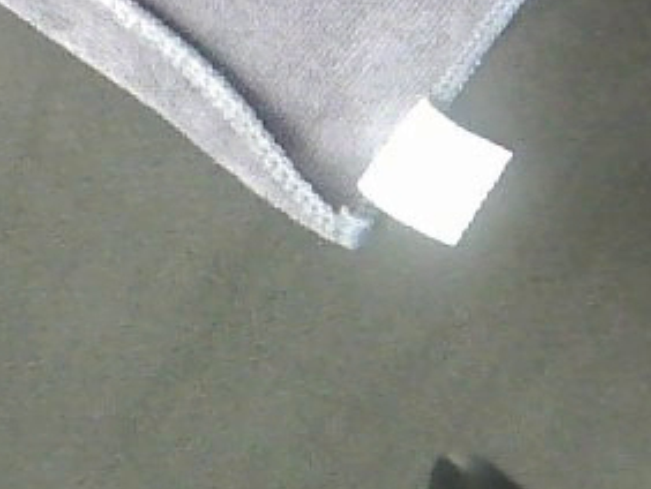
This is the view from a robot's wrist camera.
| Euclidean distance the hem at 158,51 to the tag at 435,174 | 0.071m |
| estimated depth of the spot at pixel 141,74 | 0.273m |
| the spot at pixel 158,434 → the spot at pixel 352,372 length | 0.056m |
| the hem at 158,51 camera range | 0.271m |
| the spot at pixel 324,404 camera depth | 0.296m |
